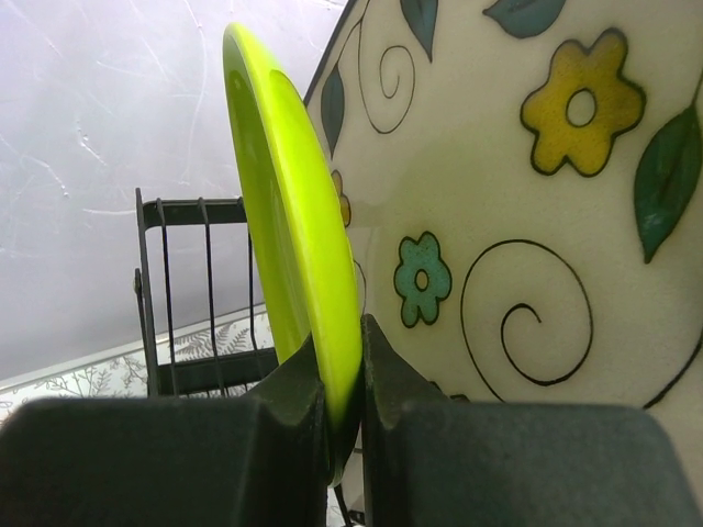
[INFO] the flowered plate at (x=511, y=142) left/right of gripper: right
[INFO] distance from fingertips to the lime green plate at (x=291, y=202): 0.07 metres
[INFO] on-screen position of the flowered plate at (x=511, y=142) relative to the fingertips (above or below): above
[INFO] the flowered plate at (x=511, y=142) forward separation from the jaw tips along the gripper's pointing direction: 0.03 metres
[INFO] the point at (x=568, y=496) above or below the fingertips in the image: below
